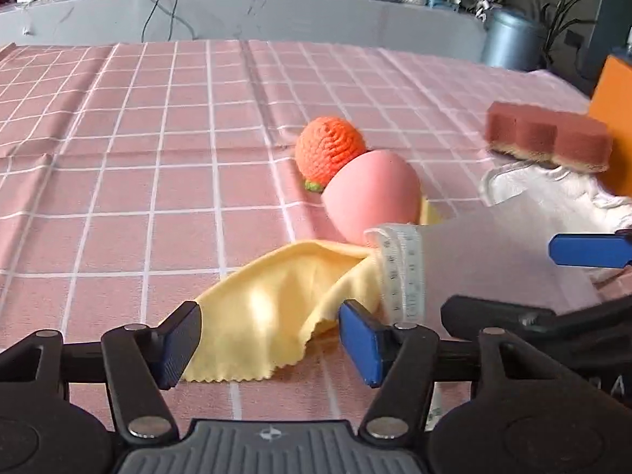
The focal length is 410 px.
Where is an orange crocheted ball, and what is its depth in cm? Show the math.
Pixel: (326, 143)
Edges: (299, 170), (351, 124)
Size in the image = sqrt((351 - 299)^2 + (170 - 124)^2) = 69 px
True size: about 4.1 cm
Distance = focal length * true size / size in the image = 410 * 4.1 / 69 = 24.4 cm
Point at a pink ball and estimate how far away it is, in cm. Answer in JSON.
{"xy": [377, 190], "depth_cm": 18.8}
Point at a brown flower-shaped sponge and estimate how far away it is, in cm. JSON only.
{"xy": [534, 133], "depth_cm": 27.5}
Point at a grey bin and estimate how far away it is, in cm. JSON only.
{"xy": [513, 43], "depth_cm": 125.8}
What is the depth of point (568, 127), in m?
0.259
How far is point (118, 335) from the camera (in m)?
0.093
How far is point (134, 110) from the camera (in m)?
0.323
